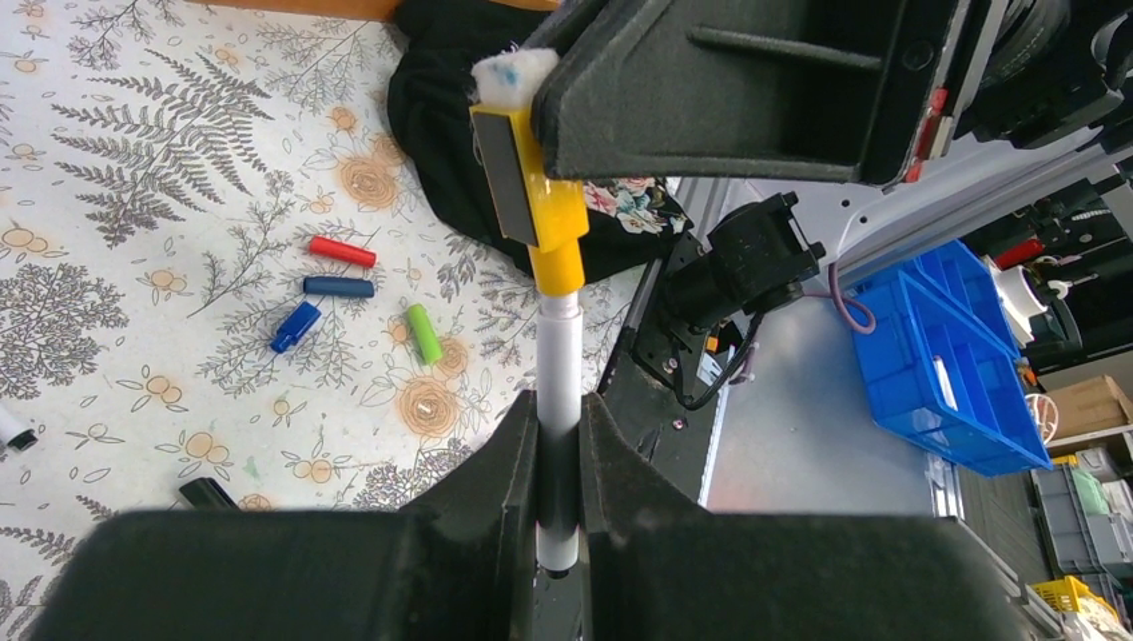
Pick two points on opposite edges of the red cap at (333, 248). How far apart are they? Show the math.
Physical size ≈ 4.1 cm
Opposite edges: (310, 242), (375, 260)
Size in pixels = √((375 − 310)² + (260 − 242)²) = 67 px
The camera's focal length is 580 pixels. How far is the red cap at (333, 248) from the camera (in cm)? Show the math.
Distance = focal length × physical size / size in pixels = 580 × 4.1 / 67 = 35.5 cm
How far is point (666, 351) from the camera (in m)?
0.525
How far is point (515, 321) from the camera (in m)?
0.445
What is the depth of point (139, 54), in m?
0.352
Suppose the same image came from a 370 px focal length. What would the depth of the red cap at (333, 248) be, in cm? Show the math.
Distance = focal length × physical size / size in pixels = 370 × 4.1 / 67 = 22.6 cm
